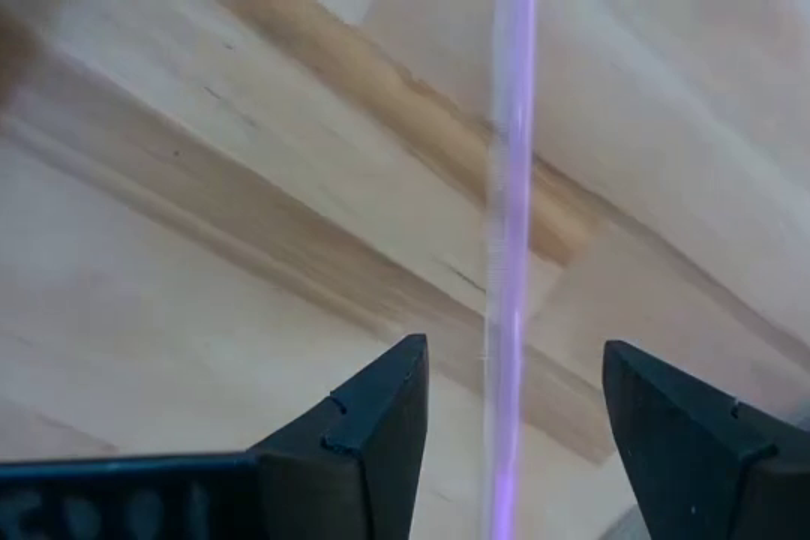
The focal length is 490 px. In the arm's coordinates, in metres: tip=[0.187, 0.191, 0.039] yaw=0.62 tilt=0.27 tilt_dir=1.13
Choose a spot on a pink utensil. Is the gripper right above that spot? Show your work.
Pink utensil: pixel (510, 284)
Going straight down, the gripper lands at: (487, 317)
Error right in the picture ≈ 0.007 m
Error up in the picture ≈ 0.010 m
Picture right, in the arm's axes = (cos(yaw), sin(yaw)) = (cos(0.62), sin(0.62)) = (0.814, 0.581)
Picture up, in the arm's axes = (-sin(yaw), cos(yaw)) = (-0.581, 0.814)
Move = error right × picture right + error up × picture up = 0.007 × (0.814, 0.581) + 0.010 × (-0.581, 0.814) = (0.000, 0.012) m
Goal = tip + move = (0.187, 0.191) + (0.000, 0.012) = (0.187, 0.203) m
Length of the move = √(0.000² + 0.012²) = 0.012 m
Lined up (within 0.02 m)? 0.012 < 0.02, so yes
